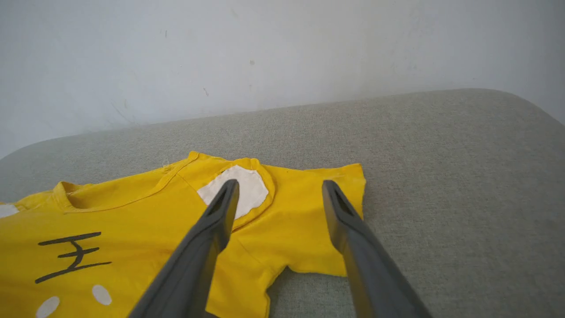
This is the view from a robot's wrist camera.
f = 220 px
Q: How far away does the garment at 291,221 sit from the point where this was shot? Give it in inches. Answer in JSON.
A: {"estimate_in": 7.3}
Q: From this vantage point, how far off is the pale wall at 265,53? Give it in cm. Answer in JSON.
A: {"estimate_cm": 42.2}
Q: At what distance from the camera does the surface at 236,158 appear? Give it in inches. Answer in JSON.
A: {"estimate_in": 10.7}
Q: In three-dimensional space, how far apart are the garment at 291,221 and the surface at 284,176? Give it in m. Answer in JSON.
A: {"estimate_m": 0.053}
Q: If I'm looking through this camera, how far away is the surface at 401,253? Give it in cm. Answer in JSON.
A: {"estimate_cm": 16.1}
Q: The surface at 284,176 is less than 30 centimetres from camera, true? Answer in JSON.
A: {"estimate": true}
